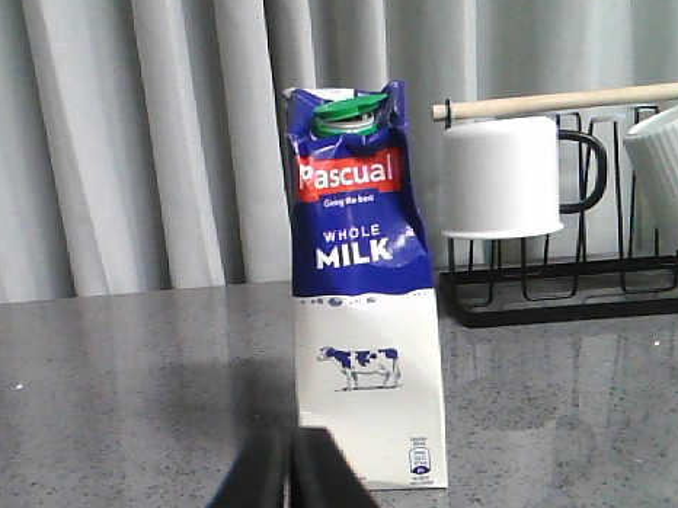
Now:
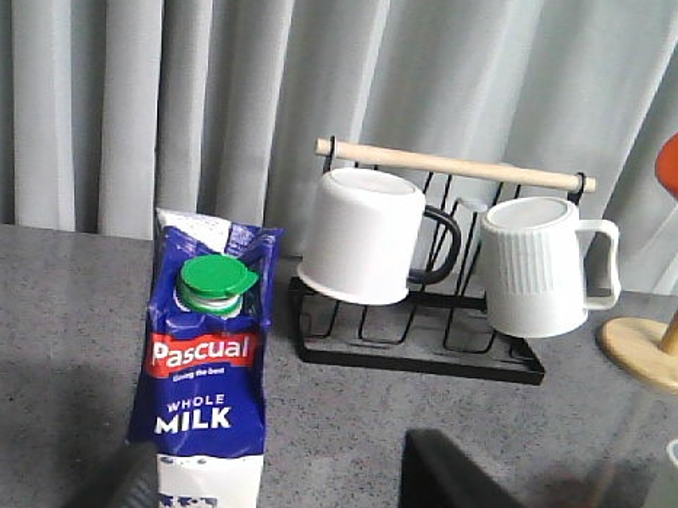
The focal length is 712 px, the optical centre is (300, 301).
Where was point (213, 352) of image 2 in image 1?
[358, 178]
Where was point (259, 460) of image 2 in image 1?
[432, 296]
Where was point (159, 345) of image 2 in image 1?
[304, 168]
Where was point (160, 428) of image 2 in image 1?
[322, 262]
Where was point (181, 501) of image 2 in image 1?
[359, 358]
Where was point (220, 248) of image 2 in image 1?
[348, 100]
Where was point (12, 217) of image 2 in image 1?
[170, 285]
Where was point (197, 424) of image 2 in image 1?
[357, 258]
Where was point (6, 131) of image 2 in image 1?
[154, 205]
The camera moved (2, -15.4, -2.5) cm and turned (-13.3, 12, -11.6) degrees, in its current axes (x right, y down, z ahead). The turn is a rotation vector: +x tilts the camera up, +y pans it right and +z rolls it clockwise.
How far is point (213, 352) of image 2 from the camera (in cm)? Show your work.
Match in image 1: (358, 178)
Lens distortion: small
Corrected for the turn = (358, 178) rotated by (13.3, -12, 11.6) degrees = (250, -2)
Shift in y = -2 - 352 = -354 px
Pixels from centre = -2 - 301 = -303 px
Depth = (focal length · move down - pixels from centre · move ahead) / shift = (712 · (-15.4) - (-303) · (-2.5)) / (-354) = (-10964.8 - 757.5) / (-354) = -11722.3 / (-354) = 33.1 cm
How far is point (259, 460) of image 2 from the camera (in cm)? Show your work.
Match in image 1: (432, 296)
Lens distortion: small
Corrected for the turn = (432, 296) rotated by (13.3, -12, 11.6) degrees = (298, 142)
Shift in y = 142 - 460 = -318 px
Pixels from centre = 142 - 301 = -159 px
Depth = (focal length · move down - pixels from centre · move ahead) / shift = (712 · (-15.4) - (-159) · (-2.5)) / (-318) = (-10964.8 - 397.5) / (-318) = -11362.3 / (-318) = 35.7 cm
